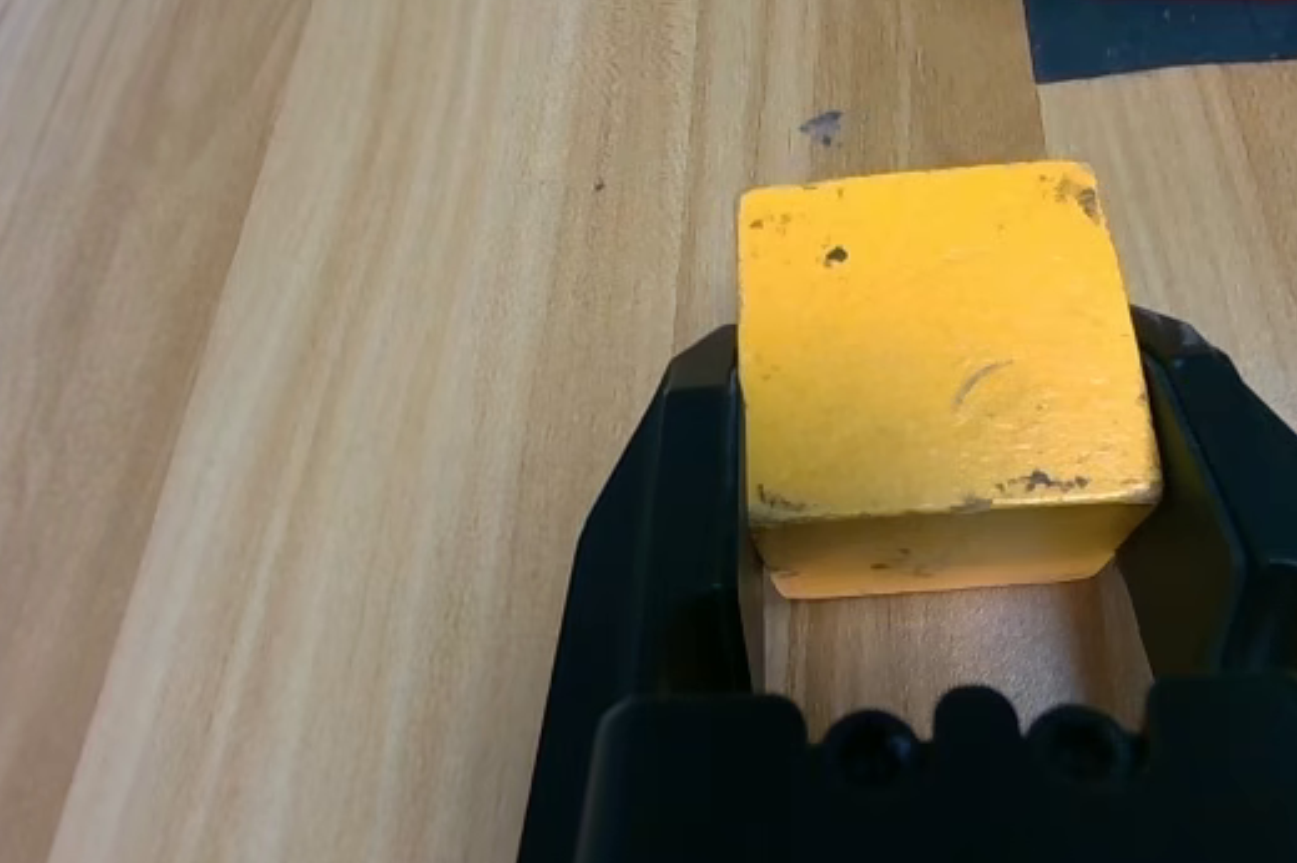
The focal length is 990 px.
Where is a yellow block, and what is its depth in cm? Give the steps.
Position in the image: (941, 342)
Edges: (740, 395), (1141, 364)
Apparent size = √((1141 − 740)² + (395 − 364)²) = 402 px
Physical size ≈ 3.9 cm
Depth = focal length × physical size ÷ apparent size = 990 × 3.9 ÷ 402 = 9.6 cm
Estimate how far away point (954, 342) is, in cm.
9.8
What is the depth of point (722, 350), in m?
0.109
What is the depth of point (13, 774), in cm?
13.1
